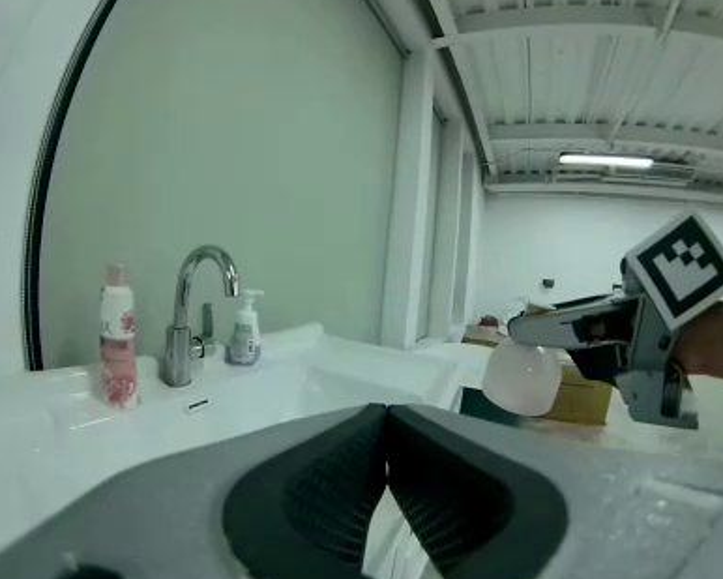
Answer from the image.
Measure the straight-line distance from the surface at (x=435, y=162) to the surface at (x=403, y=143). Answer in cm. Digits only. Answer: 89.8
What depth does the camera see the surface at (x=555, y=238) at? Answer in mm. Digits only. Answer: 3734
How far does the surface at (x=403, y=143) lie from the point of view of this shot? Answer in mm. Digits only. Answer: 1662
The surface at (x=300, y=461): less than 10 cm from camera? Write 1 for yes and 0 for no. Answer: 1
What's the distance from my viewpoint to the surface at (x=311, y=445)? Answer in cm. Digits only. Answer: 8.0
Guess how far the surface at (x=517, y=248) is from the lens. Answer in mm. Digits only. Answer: 3989
